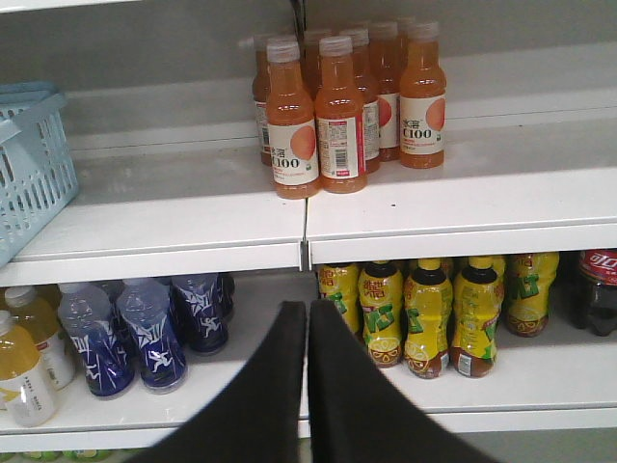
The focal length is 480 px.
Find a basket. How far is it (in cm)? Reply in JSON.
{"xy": [37, 171], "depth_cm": 61.5}
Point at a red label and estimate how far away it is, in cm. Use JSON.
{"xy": [596, 262], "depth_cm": 72.7}
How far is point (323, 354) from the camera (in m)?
0.090
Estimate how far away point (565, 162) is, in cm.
67.6
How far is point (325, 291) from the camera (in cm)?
74.4
